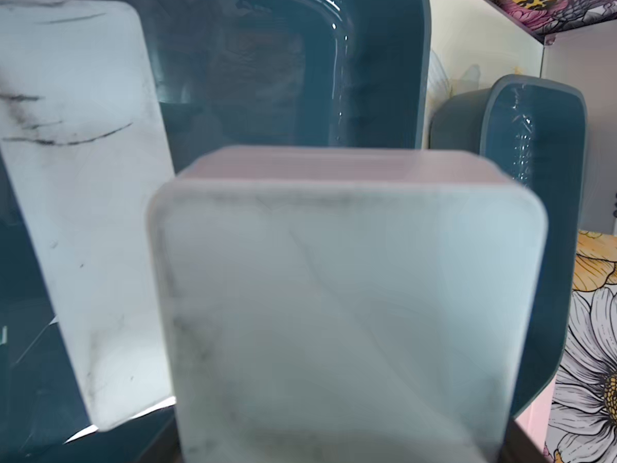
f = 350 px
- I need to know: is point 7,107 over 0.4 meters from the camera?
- no
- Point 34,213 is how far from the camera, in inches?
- roughly 7 inches
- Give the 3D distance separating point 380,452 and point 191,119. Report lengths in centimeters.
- roughly 20 centimeters
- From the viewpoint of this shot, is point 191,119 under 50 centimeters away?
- yes
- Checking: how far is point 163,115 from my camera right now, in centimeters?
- roughly 21 centimeters
